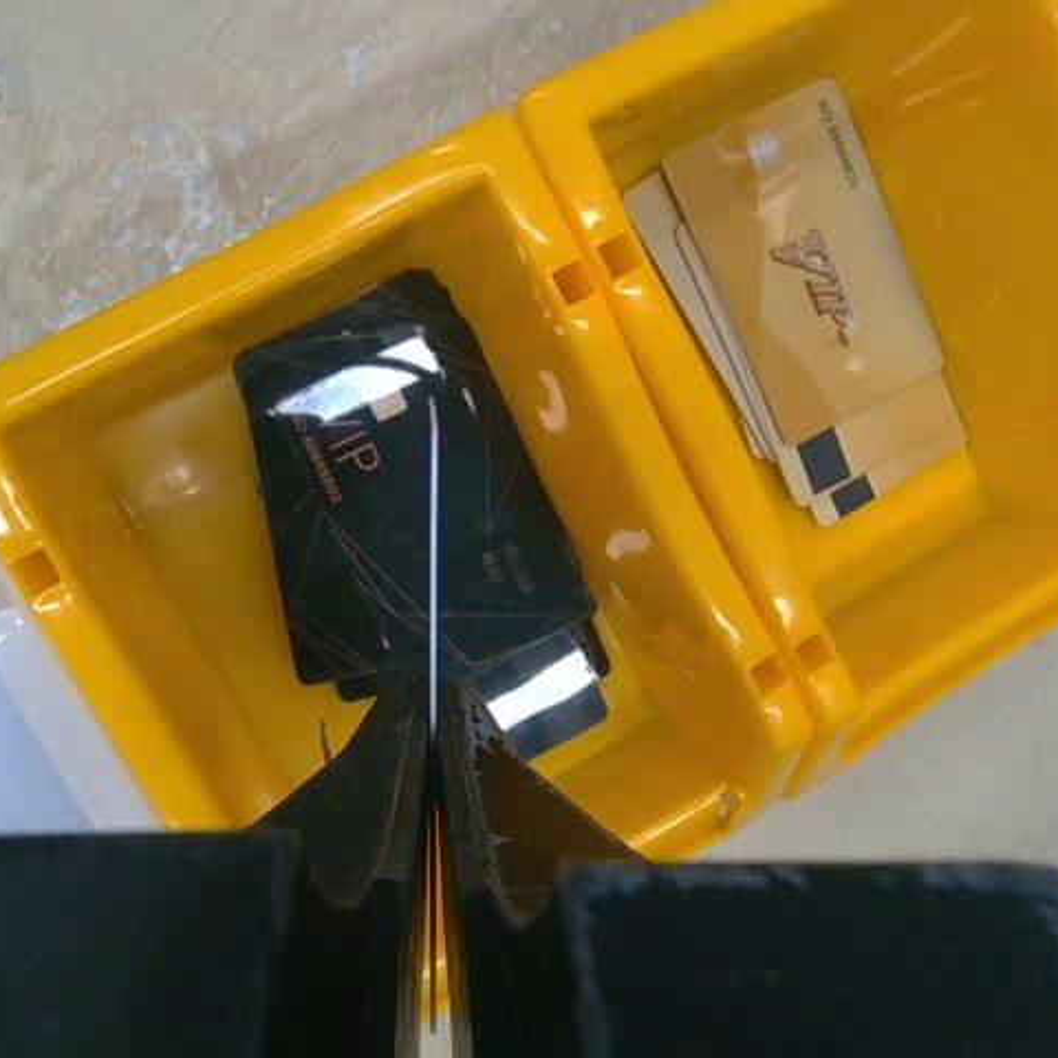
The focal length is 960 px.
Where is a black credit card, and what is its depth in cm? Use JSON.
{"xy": [342, 384], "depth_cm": 23.7}
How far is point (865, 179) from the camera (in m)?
0.256
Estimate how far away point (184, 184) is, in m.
0.238
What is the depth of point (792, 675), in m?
0.194
